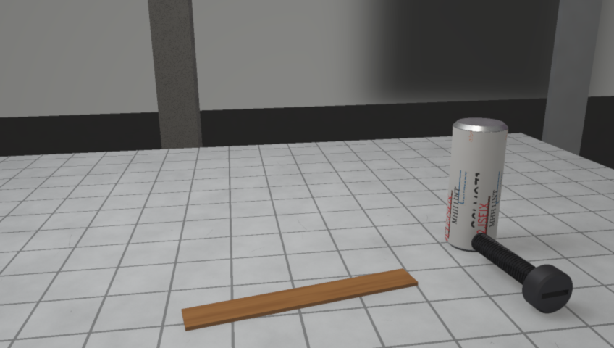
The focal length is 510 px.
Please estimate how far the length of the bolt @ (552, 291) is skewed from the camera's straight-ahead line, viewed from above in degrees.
15°
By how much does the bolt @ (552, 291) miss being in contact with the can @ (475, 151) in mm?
8 millimeters
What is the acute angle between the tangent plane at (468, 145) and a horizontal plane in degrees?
90°
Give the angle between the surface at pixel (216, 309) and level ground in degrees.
0°
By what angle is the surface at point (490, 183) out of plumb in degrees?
0°
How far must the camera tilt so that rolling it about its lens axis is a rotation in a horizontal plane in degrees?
73°
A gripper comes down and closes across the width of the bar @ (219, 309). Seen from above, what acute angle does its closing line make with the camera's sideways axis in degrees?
71°
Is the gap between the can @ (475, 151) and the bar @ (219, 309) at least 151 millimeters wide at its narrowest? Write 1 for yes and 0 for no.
0
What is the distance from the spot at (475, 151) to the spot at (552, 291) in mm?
149 millimeters
